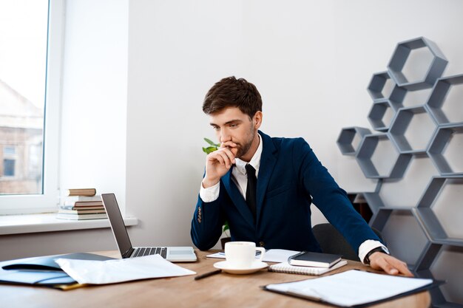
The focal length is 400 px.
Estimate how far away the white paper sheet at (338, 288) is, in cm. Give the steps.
Edges: (263, 286), (429, 286)
True span across the line of sight ≈ 36.5 cm
Apparent span = 429 - 263 = 166 px
Distance from the camera = focal length × true span / apparent span = 400 × 36.5 / 166 = 88.0 cm
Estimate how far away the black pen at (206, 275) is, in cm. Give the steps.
Edges: (194, 279), (221, 270)
True span across the line of sight ≈ 7.7 cm
Apparent span = √((221 - 194)² + (279 - 270)²) = 28 px
Distance from the camera = focal length × true span / apparent span = 400 × 7.7 / 28 = 110.0 cm
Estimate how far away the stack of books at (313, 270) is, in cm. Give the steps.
Edges: (269, 269), (347, 262)
True span across the line of sight ≈ 22.2 cm
Apparent span = √((347 - 269)² + (269 - 262)²) = 78 px
Distance from the camera = focal length × true span / apparent span = 400 × 22.2 / 78 = 113.8 cm
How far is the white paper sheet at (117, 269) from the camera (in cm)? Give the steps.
Edges: (65, 273), (188, 269)
True span across the line of sight ≈ 33.0 cm
Apparent span = √((188 - 65)² + (273 - 269)²) = 123 px
Distance from the camera = focal length × true span / apparent span = 400 × 33.0 / 123 = 107.3 cm
